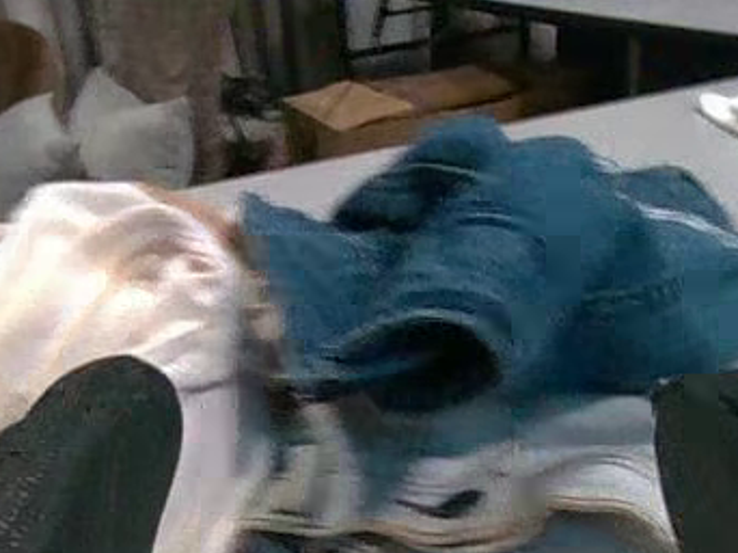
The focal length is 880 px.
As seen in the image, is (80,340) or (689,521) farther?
(80,340)

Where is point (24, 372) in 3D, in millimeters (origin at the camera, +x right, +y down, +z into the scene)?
(-96, 27, 241)

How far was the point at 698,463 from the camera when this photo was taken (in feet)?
0.30

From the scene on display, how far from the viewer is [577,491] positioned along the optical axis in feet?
0.80

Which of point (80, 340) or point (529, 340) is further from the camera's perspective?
point (80, 340)

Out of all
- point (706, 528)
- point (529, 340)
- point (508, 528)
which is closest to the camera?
point (706, 528)

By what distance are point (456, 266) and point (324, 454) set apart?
118 mm

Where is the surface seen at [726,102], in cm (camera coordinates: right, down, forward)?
(31.5, -15.3, 79.8)

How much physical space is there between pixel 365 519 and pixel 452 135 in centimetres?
12.0

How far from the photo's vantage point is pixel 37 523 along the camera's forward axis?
0.07 metres

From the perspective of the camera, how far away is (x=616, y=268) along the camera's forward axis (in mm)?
238

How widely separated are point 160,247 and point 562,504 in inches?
6.08

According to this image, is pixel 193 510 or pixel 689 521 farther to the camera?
pixel 193 510

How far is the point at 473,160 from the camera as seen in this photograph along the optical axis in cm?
24.9

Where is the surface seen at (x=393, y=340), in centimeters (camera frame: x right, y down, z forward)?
(0.5, 1.4, 19.6)

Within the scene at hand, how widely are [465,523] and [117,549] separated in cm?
18.4

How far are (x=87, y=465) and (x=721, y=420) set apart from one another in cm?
6.0

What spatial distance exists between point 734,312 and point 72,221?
0.762 ft

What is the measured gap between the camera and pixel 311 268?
279mm

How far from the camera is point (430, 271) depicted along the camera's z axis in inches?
7.51

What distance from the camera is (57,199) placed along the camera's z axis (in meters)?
0.31

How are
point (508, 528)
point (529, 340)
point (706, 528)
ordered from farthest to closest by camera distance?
point (508, 528) > point (529, 340) > point (706, 528)

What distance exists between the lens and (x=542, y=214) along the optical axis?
208mm
